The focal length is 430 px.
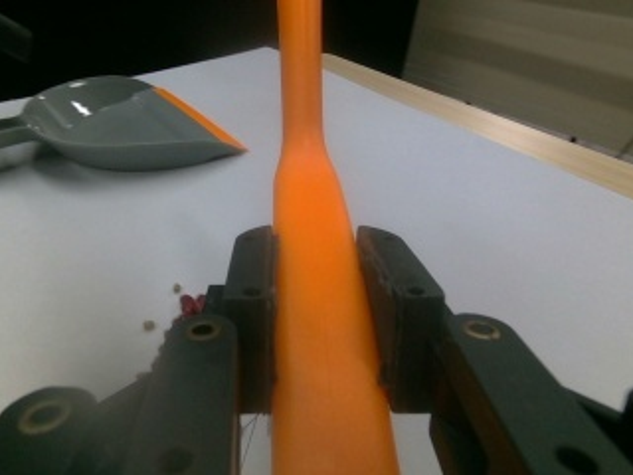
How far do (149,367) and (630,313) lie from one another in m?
0.243

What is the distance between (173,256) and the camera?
253mm

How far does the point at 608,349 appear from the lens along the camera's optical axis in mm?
218

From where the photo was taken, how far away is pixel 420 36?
61.49 inches

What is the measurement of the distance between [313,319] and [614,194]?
1.058 ft

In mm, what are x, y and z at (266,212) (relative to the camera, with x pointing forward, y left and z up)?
(292, 35, 17)

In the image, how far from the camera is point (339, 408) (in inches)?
2.93

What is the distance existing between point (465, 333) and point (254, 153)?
1.014 ft

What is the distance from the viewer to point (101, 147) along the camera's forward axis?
0.298m

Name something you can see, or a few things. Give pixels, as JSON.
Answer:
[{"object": "brush handle", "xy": [307, 198]}]

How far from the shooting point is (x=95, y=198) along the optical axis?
0.296 metres

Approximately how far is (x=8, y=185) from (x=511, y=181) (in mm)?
380

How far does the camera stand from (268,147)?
36.7 centimetres

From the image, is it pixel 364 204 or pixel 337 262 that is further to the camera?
pixel 364 204

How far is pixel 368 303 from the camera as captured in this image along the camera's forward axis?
0.302ft

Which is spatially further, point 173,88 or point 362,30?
point 362,30

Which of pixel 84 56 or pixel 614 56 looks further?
pixel 614 56

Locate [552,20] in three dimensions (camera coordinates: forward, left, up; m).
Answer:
(1.252, -0.653, 0.603)
